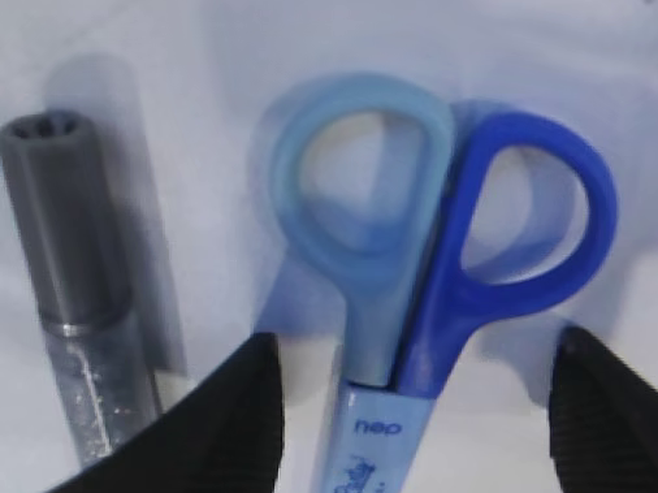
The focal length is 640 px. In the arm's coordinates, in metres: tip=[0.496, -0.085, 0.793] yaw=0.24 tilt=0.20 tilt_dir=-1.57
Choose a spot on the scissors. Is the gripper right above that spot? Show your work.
Scissors: pixel (414, 305)
Where the gripper would land: (412, 348)
Error right in the picture ≈ 0.001 m
Error up in the picture ≈ 0.016 m
Picture right, in the arm's axes = (cos(yaw), sin(yaw)) = (cos(0.24), sin(0.24)) = (0.971, 0.238)
Picture up, in the arm's axes = (-sin(yaw), cos(yaw)) = (-0.238, 0.971)
Move = error right · picture right + error up · picture up = 0.001 · (0.971, 0.238) + 0.016 · (-0.238, 0.971) = (-0.003, 0.016) m
Goal = tip + move = (0.496, -0.085) + (-0.003, 0.016) = (0.493, -0.069) m
Length of the move = √((-0.003)² + 0.016²) = 0.016 m
Lined up (within 0.02 m)? 0.016 < 0.02, so yes
